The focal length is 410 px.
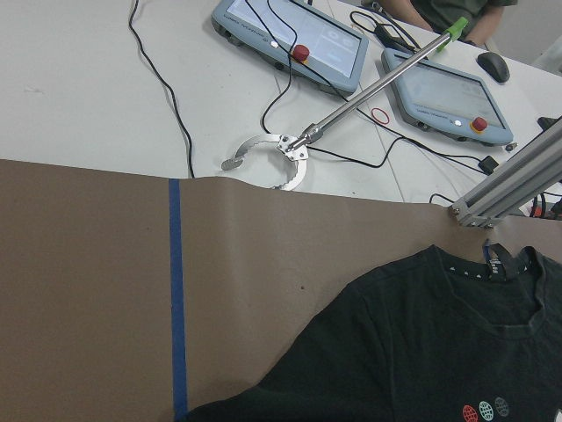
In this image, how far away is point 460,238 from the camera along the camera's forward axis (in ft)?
1.730

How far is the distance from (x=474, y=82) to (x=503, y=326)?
2.387 feet

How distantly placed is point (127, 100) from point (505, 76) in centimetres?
104.5

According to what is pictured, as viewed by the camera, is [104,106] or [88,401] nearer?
[88,401]

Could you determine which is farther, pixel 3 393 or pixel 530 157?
pixel 530 157

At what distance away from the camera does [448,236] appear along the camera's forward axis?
522 millimetres

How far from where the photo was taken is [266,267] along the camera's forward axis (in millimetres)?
394

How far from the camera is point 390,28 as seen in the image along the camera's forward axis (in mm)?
1031

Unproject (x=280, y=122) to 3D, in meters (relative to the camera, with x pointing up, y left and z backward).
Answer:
(0.152, 0.002, -0.685)

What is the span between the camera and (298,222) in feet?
1.439

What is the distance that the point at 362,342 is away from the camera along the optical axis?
385mm

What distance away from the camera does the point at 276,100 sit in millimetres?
707

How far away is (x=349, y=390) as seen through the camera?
35.7cm

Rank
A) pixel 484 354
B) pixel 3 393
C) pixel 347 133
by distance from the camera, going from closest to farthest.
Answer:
1. pixel 3 393
2. pixel 484 354
3. pixel 347 133

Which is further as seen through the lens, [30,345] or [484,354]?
[484,354]

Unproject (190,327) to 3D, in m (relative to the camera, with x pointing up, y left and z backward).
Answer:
(-0.093, 0.075, -0.334)

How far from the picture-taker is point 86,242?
34.0 cm

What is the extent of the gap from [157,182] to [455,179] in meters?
0.608

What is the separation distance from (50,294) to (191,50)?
517 mm

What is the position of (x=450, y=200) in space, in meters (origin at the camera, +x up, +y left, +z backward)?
(0.025, -0.312, -0.751)

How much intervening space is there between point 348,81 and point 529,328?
0.513 m

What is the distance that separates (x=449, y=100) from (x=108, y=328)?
2.767 feet

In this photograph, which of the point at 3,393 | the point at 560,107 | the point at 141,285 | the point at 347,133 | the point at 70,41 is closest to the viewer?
the point at 3,393
